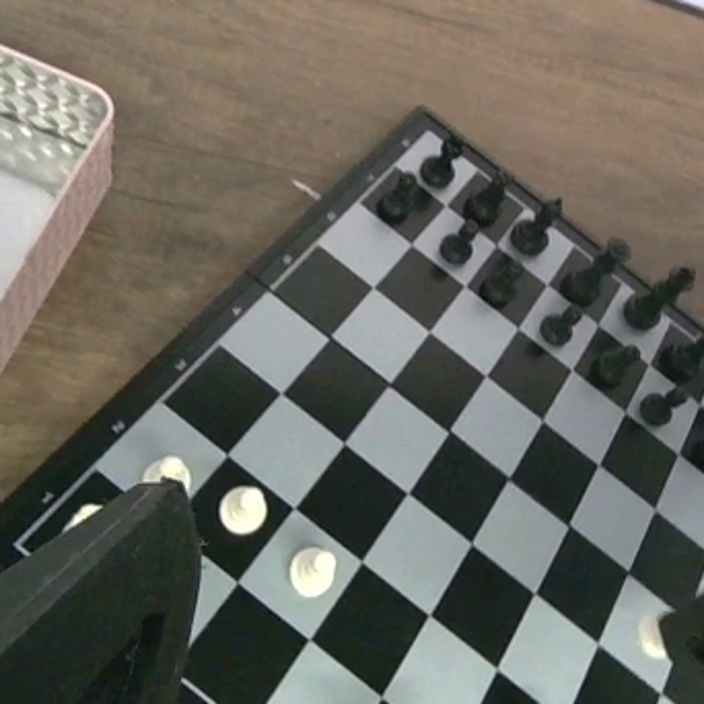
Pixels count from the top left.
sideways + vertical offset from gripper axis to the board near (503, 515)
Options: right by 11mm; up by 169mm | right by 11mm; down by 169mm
right by 11mm; down by 169mm

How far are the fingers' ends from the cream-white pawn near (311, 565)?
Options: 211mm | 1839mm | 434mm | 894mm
211mm

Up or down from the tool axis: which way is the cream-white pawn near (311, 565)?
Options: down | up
down

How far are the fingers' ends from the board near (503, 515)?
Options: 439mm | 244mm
244mm

